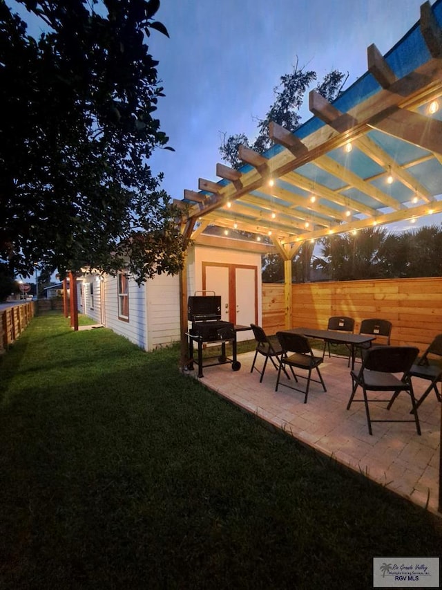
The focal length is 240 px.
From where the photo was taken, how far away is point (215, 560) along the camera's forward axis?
4.35 feet

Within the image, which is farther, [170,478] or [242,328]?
[242,328]

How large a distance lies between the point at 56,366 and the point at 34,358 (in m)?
1.05

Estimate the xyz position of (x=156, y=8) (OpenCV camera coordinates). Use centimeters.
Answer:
(-31, -136, 115)

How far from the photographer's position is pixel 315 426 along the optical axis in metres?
2.58

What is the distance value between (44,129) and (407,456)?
140 inches

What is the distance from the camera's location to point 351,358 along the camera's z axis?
14.9ft

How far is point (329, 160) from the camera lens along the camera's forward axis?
10.4ft

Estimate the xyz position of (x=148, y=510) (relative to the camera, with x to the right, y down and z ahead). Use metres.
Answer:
(-0.49, 1.46, 1.64)

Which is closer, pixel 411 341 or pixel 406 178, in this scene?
pixel 406 178

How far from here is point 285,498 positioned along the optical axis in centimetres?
171

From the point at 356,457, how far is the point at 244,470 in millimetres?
985

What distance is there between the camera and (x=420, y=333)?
5.35 m

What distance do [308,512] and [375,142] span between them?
146 inches

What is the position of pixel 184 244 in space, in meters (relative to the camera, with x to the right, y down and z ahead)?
(-0.45, -0.63, 3.03)

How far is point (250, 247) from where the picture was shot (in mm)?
7039

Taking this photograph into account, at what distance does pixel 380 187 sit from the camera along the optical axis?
13.5 feet

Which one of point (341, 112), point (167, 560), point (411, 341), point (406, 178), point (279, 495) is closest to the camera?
point (167, 560)

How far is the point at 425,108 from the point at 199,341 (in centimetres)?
389

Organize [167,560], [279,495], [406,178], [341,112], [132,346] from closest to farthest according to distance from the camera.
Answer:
[167,560], [279,495], [341,112], [406,178], [132,346]

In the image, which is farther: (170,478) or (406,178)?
(406,178)

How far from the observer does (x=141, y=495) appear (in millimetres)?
1768

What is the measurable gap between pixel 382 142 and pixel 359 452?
335 centimetres
